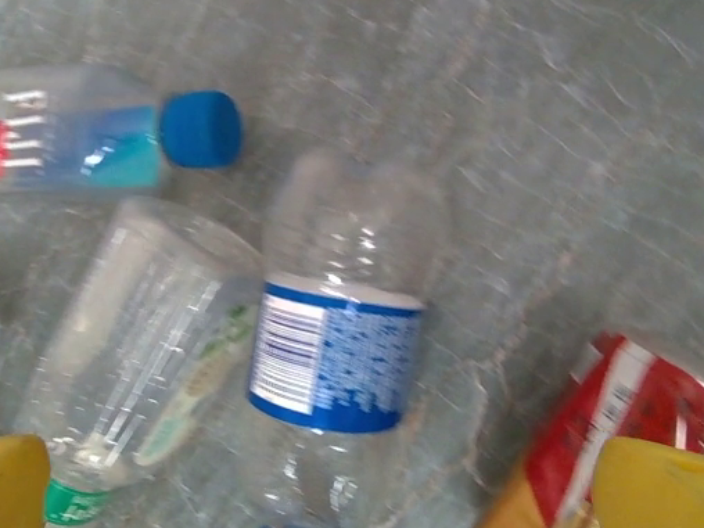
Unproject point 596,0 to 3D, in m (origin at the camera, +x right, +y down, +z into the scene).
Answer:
(0.090, -0.097, 0.203)

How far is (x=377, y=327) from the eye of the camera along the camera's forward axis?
0.168 meters

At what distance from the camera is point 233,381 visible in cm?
23.6

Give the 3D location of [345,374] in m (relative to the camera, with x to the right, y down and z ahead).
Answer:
(-0.002, 0.034, 0.166)

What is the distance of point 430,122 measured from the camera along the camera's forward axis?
0.714 ft

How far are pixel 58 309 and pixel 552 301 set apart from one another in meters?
0.233

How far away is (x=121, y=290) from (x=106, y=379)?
3.3cm

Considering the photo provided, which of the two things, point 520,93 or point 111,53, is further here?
point 111,53

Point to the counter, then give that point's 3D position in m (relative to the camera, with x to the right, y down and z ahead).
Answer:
(593, 99), at (0.088, -0.060, 0.201)

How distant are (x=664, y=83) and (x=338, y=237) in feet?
0.421

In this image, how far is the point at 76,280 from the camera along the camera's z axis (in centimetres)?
26.6

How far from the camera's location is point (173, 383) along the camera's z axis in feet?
0.636

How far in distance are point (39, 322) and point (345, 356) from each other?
192 mm

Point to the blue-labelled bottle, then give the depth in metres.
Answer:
[337,348], 0.166 metres

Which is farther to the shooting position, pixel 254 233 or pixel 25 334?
pixel 25 334

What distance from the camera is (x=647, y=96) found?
0.196 metres

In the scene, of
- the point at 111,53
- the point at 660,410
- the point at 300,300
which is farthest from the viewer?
the point at 111,53

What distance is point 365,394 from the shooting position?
16.8 centimetres

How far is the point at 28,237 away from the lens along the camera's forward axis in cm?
27.7
